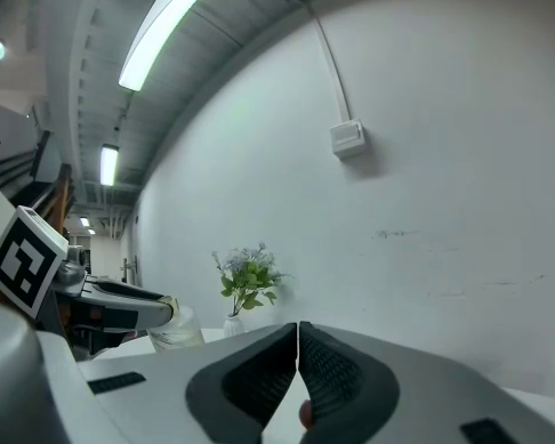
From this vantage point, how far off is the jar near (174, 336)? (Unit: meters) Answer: roughly 0.153 m
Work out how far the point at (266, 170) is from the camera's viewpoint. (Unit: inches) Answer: roughly 24.4 in
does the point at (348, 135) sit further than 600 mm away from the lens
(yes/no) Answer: no
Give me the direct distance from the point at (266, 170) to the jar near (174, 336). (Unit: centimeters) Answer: roughly 56.4 cm
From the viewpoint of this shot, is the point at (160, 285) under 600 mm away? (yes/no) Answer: no
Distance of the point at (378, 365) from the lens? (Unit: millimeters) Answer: roughly 50 mm
